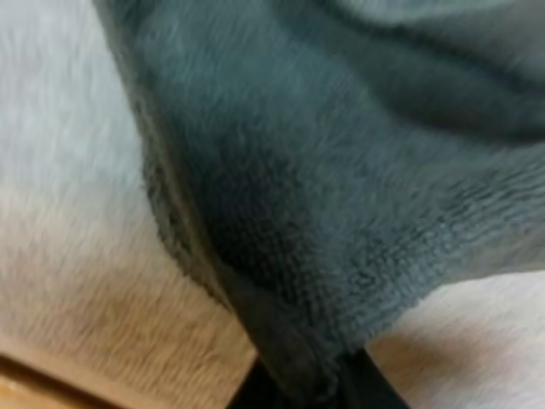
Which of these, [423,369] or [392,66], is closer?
[392,66]

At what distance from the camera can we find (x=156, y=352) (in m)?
0.191

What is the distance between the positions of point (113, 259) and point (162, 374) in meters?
0.046

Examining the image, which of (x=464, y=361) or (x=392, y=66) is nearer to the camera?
(x=392, y=66)

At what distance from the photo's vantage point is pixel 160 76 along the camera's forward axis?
14.5 cm

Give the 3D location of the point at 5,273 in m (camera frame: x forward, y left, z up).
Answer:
(0.182, 0.095, -0.021)

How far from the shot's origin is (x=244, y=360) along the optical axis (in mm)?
196

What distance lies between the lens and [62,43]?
6.89 inches

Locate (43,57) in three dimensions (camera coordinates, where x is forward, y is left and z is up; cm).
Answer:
(17.5, 7.9, 5.2)

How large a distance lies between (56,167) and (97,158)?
14 millimetres

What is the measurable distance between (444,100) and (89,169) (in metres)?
0.119

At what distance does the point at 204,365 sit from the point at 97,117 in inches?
3.85

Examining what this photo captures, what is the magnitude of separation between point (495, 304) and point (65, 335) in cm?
16.5

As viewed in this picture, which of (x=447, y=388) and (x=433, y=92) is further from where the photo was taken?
(x=447, y=388)

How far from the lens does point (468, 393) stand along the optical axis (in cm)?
21.6

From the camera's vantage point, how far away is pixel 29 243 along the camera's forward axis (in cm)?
18.2

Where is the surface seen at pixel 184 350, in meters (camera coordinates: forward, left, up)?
(0.193, 0.035, -0.051)

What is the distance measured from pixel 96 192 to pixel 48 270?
32 mm

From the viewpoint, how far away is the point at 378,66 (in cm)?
14.2

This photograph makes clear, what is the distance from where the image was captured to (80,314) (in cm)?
18.6

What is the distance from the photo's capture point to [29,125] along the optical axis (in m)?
0.177
